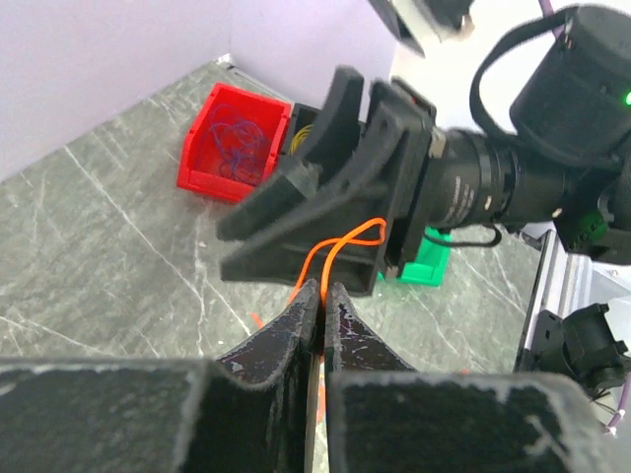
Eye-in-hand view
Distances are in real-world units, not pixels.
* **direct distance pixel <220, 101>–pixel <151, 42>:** 145mm
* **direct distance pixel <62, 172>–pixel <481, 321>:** 625mm
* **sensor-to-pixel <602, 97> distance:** 189mm
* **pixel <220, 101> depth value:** 655mm
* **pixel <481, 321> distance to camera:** 607mm
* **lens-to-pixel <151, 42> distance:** 672mm
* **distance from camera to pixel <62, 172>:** 600mm
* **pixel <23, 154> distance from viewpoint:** 582mm
